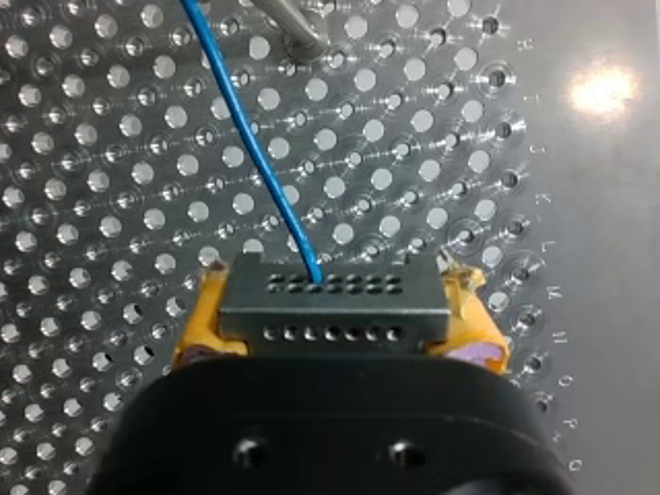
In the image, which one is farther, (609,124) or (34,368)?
(34,368)

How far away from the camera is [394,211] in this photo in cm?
29.0

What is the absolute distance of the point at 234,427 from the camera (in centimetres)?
7.7

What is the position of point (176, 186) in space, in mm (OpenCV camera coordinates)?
(-70, -28, 286)

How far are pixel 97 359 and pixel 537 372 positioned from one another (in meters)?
0.210

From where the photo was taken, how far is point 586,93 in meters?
0.273

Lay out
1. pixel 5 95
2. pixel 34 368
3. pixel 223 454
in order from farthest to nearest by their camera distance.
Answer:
pixel 34 368
pixel 5 95
pixel 223 454

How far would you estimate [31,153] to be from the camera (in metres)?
0.279

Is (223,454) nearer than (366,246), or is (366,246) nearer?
(223,454)

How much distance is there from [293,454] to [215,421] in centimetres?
1.2

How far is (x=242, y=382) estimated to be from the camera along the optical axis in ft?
0.282

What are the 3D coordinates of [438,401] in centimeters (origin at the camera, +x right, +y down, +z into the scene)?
(1.4, 2.0, 8.1)

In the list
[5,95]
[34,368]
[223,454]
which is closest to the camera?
[223,454]

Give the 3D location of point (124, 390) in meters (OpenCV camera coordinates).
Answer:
(-0.099, 0.069, 0.300)

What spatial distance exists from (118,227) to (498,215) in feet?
0.573

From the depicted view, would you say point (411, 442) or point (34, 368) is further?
point (34, 368)

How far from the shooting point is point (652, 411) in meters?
0.293

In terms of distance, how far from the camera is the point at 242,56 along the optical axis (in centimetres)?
28.5

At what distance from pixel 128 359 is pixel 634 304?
0.782ft

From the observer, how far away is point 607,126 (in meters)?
0.274

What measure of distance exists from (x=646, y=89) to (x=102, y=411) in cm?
29.0

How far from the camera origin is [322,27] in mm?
269

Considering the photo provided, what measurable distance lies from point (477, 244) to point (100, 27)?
19.1cm
